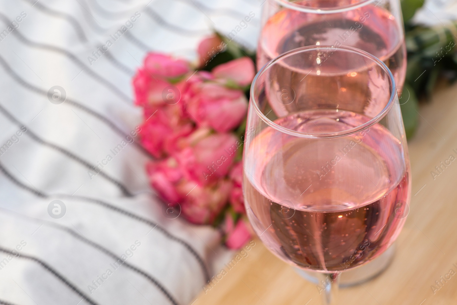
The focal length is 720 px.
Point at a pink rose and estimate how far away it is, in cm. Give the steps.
Pixel: (208, 157)
Opposite edges: (184, 172), (236, 140)
Span in the image = sqrt((236 - 184)^2 + (172 - 140)^2) = 61 px
Physical span: about 4.0 cm
Depth = focal length * physical span / span in the image = 720 * 4.0 / 61 = 47.2 cm
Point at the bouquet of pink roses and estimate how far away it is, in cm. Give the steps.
Pixel: (197, 136)
Opposite edges: (184, 61), (228, 246)
Span in the image = sqrt((228 - 184)^2 + (246 - 61)^2) = 190 px
Physical span: about 12.8 cm
Depth = focal length * physical span / span in the image = 720 * 12.8 / 190 = 48.5 cm
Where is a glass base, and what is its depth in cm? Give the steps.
Pixel: (356, 272)
Opposite edges: (306, 279), (392, 261)
Span in the image = sqrt((392 - 306)^2 + (279 - 261)^2) = 88 px
Physical span: about 5.2 cm
Depth = focal length * physical span / span in the image = 720 * 5.2 / 88 = 42.5 cm
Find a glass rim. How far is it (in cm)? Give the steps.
Pixel: (332, 134)
Opposite edges: (250, 97), (396, 93)
Span in the image = sqrt((396 - 250)^2 + (97 - 93)^2) = 146 px
Physical span: about 6.6 cm
Depth = focal length * physical span / span in the image = 720 * 6.6 / 146 = 32.5 cm
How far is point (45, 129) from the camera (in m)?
0.56
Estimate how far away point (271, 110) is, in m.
0.37
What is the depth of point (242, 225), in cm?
49.4
